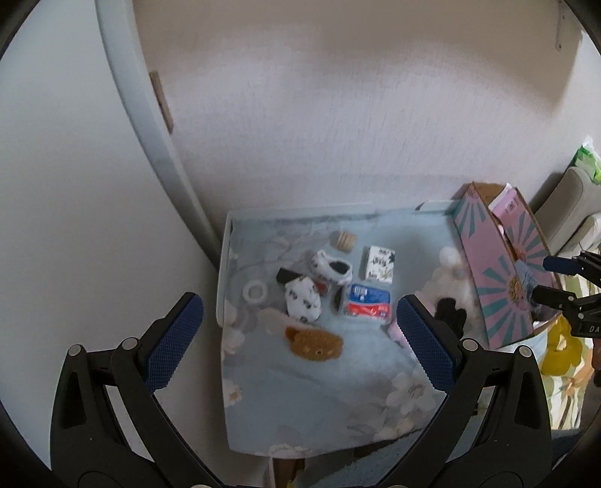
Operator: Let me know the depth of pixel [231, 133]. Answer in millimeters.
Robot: 281
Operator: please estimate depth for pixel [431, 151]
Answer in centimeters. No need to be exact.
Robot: 33
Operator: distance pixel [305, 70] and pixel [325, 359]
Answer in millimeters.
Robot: 363
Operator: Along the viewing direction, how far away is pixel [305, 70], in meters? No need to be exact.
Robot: 0.22
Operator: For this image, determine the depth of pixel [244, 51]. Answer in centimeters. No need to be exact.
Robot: 19
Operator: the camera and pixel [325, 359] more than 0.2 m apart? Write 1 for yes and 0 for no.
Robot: 1
